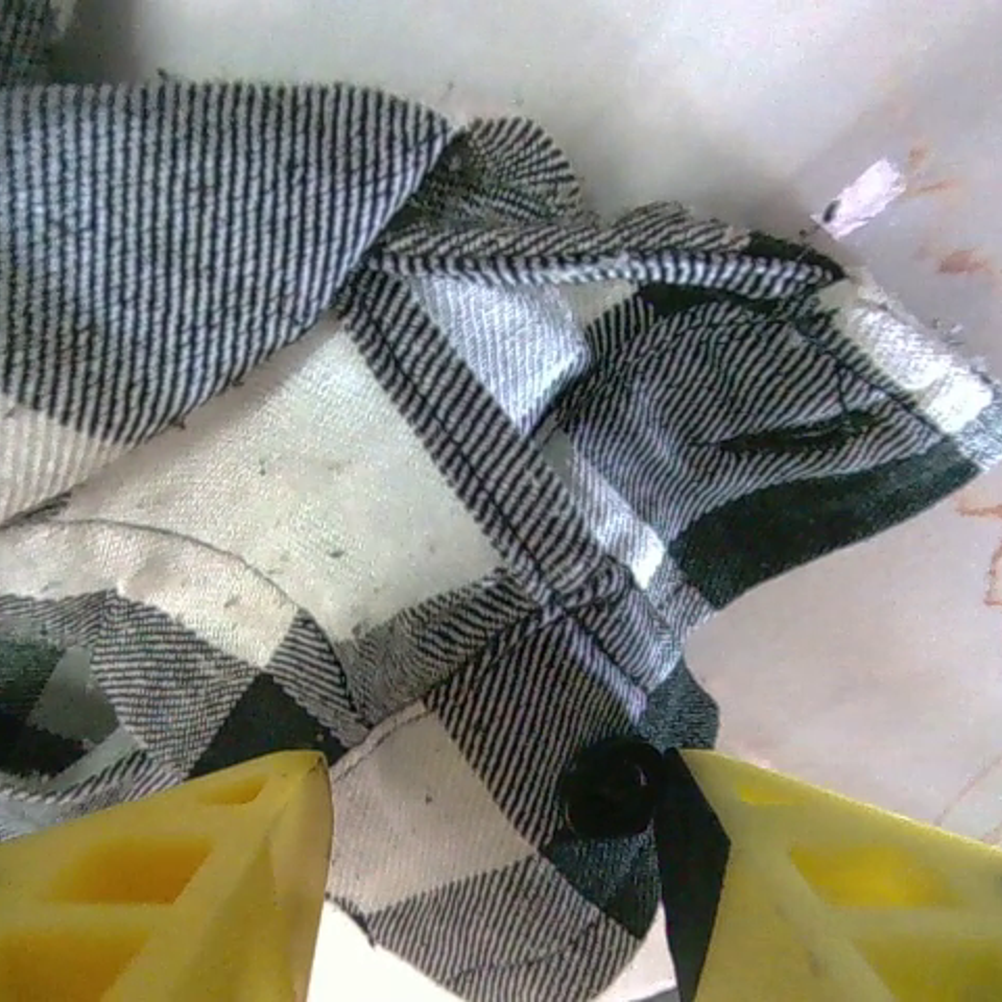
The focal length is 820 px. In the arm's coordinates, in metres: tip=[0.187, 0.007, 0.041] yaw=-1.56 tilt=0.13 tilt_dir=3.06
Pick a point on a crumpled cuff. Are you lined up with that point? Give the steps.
Crumpled cuff: pixel (451, 817)
Spot straight below the gripper: (498, 794)
Error right in the image: about -0.005 m
Error up in the image: about -0.001 m
Image right, in the arm's axes = (cos(yaw), sin(yaw)) = (cos(-1.56), sin(-1.56)) = (0.011, -1.000)
Image up, in the arm's axes = (-sin(yaw), cos(yaw)) = (1.000, 0.011)
Move = error right * image right + error up * image up = -0.005 * (0.011, -1.000) + (-0.001) * (1.000, 0.011) = (-0.001, 0.005) m
New position = tip + move = (0.187, 0.007) + (-0.001, 0.005) = (0.186, 0.012) m
Length of the move = sqrt((-0.001)^2 + 0.005^2) = 0.005 m
Lined up (within 0.02 m)? 0.005 < 0.02, so yes
